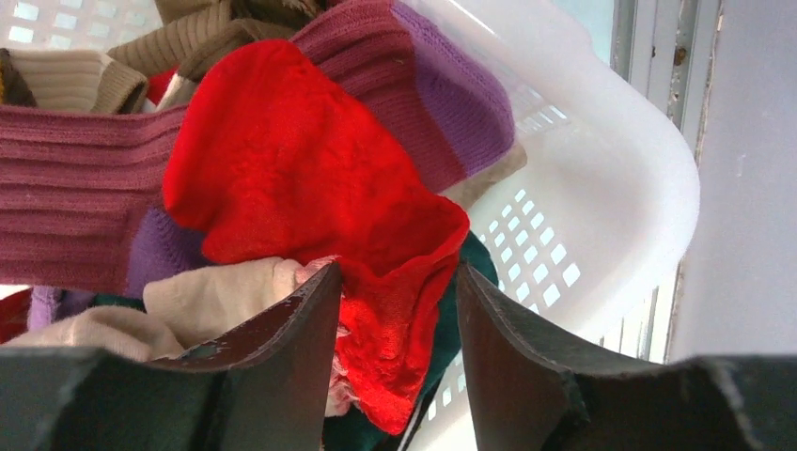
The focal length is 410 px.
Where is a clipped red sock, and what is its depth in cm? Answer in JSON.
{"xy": [291, 178], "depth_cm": 14.1}
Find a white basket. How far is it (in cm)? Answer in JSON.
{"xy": [585, 223], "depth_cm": 14.5}
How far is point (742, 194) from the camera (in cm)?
20.7
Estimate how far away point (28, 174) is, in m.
0.150
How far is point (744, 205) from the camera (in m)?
0.207
